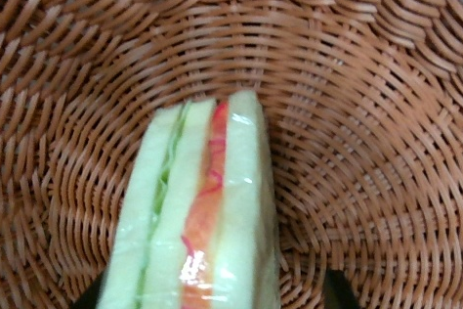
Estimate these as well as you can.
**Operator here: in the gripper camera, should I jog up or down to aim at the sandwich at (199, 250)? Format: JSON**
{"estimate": "up"}

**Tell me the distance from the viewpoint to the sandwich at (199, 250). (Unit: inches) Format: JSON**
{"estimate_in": 5}

